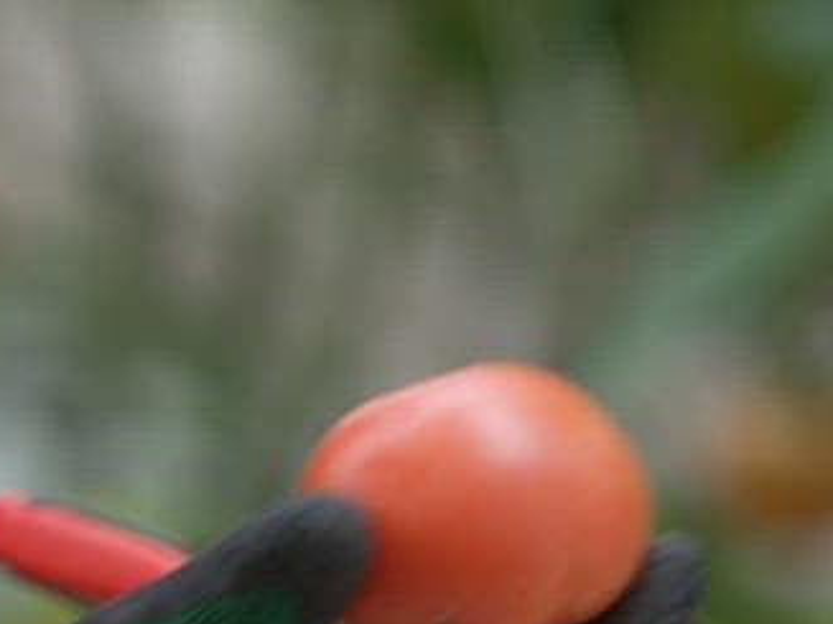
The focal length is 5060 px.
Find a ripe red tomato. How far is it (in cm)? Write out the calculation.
Location: (485, 510)
Endpoints: (299, 487), (645, 480)
Size in the image = √((645 − 299)² + (487 − 480)²) = 346 px
Physical size ≈ 7.6 cm
Depth = focal length × physical size / size in the image = 5060 × 7.6 / 346 = 111.1 cm
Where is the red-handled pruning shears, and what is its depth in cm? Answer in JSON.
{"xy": [146, 559], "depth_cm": 117.7}
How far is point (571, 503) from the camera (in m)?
1.11
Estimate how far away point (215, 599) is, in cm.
110.2
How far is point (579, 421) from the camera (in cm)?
113.3
